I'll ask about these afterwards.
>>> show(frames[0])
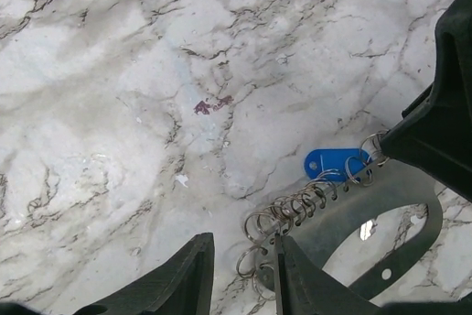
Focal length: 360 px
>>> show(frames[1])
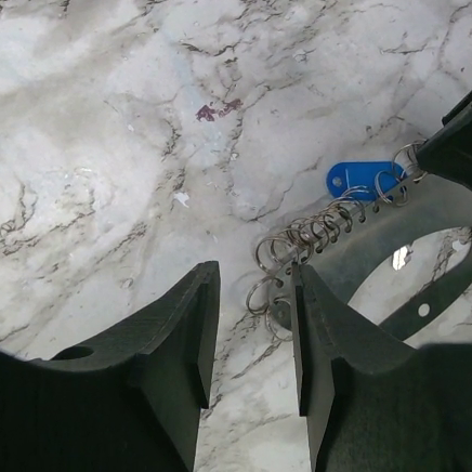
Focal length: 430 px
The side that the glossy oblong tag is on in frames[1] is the right.
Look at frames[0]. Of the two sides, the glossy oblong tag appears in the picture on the right.
